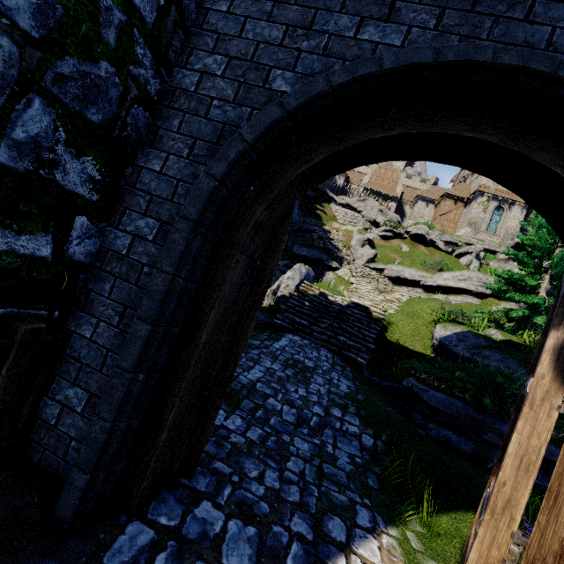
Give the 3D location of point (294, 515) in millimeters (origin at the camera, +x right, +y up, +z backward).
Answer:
(127, -2313, -2799)

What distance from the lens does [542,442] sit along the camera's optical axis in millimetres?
2168

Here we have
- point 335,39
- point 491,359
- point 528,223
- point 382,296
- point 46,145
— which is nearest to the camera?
point 46,145

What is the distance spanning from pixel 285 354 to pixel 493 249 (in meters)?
36.7

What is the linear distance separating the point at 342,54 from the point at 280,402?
5073mm

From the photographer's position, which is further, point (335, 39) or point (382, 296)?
point (382, 296)

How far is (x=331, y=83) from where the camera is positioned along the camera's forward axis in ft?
6.15

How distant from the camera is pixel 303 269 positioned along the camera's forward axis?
45.5 feet

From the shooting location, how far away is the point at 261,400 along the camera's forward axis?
504cm

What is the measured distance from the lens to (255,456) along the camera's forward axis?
11.4ft

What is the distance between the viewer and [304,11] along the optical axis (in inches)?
88.9

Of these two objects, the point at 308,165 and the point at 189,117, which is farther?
the point at 189,117

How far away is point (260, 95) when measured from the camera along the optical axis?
7.38ft

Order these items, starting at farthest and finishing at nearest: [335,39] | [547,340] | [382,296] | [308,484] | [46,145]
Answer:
1. [382,296]
2. [308,484]
3. [547,340]
4. [335,39]
5. [46,145]

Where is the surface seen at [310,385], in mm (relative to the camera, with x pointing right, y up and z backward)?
(647, -2339, -6371)

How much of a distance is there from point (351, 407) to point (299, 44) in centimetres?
602

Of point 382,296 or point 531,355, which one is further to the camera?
point 382,296

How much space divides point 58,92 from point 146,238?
101 centimetres

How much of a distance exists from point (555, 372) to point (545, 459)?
5113 mm

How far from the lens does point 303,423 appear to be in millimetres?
4938

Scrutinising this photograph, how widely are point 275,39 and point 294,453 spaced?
15.2 feet

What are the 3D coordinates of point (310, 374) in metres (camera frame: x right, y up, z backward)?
(0.71, -2.30, -7.04)

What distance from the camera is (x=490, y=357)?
882 cm
